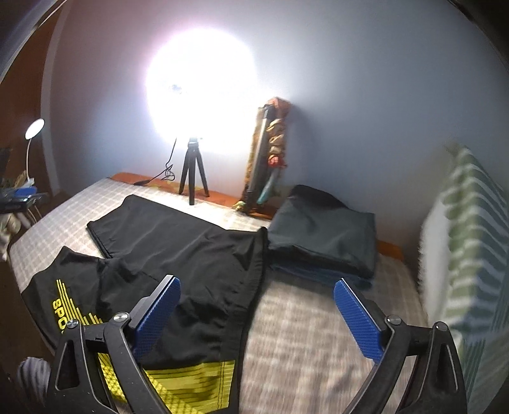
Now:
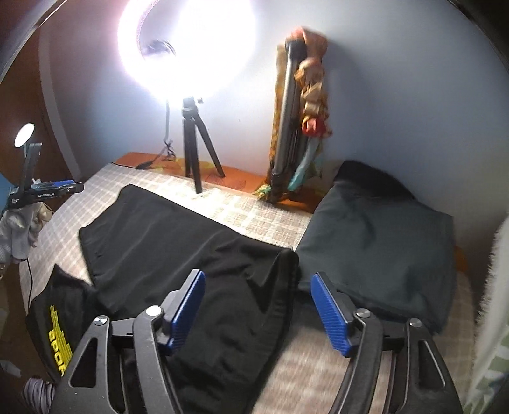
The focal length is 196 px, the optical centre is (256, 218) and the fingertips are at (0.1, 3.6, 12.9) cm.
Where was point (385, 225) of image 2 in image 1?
[323, 221]
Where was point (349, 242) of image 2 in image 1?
[298, 230]
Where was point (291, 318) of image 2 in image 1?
[265, 274]
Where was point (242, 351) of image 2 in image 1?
[235, 292]
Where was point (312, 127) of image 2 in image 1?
[275, 161]
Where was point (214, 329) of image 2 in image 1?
[213, 282]
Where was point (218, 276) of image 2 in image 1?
[212, 252]
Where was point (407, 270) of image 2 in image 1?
[339, 242]
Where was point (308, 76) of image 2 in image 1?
[275, 129]
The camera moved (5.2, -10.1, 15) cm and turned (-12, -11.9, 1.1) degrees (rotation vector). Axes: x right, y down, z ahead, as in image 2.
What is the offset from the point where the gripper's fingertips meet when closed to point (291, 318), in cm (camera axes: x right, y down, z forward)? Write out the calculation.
In image 1: (265, 274)
Lens distortion: too large to triangulate
Estimated depth ≈ 22.9 cm
Right of the camera ≈ 4.7 cm
Down from the camera ≈ 13.0 cm
Offset = (right, down, depth) − fingertips = (4.7, 13.0, 22.9) − (0.1, 3.6, 12.9) = (4.6, 9.4, 10.0) cm
Between the fingers? no
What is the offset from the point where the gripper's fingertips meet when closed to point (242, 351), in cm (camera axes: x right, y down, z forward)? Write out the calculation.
In image 1: (235, 292)
Lens distortion: too large to triangulate
Estimated depth ≈ 19.9 cm
Right of the camera ≈ -1.7 cm
Down from the camera ≈ 16.2 cm
Offset = (right, down, depth) − fingertips = (-1.7, 16.2, 19.9) − (0.1, 3.6, 12.9) = (-1.8, 12.6, 7.0) cm
Between the fingers? no
